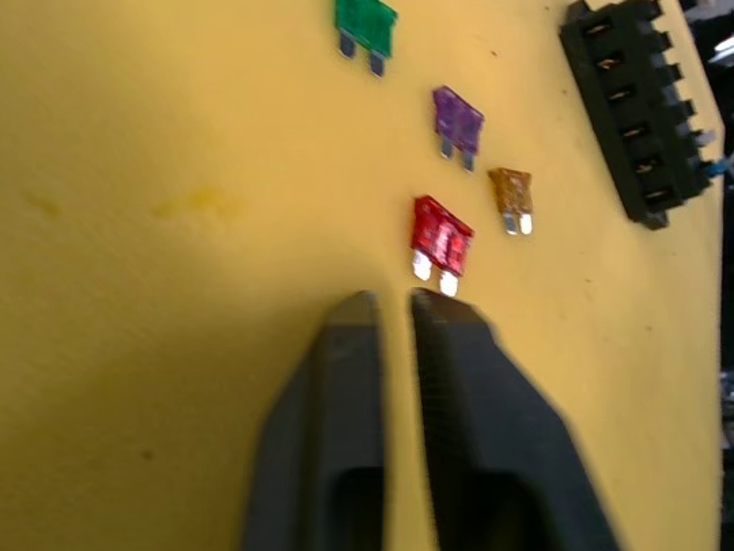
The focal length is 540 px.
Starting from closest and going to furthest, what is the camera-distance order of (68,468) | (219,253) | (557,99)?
(68,468)
(219,253)
(557,99)

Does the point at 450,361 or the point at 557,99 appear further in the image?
the point at 557,99

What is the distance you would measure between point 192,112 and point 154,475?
0.058 m

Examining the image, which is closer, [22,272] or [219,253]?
[22,272]

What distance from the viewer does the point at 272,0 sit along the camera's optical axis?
11.0cm

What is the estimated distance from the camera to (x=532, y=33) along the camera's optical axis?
222 millimetres

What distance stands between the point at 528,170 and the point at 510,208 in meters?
0.029

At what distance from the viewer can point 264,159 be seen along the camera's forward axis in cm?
9.8

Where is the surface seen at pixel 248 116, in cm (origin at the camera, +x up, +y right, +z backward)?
(3.0, -2.2, -9.8)

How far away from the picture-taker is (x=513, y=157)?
178 mm

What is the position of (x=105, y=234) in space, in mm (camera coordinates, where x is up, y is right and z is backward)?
(6, -38, -74)

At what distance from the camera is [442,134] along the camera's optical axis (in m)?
0.146

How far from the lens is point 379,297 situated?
112 millimetres

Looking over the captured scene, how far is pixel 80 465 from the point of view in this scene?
0.217ft

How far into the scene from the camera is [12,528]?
6.0cm

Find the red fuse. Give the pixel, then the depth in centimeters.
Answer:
(442, 234), 13.1 centimeters
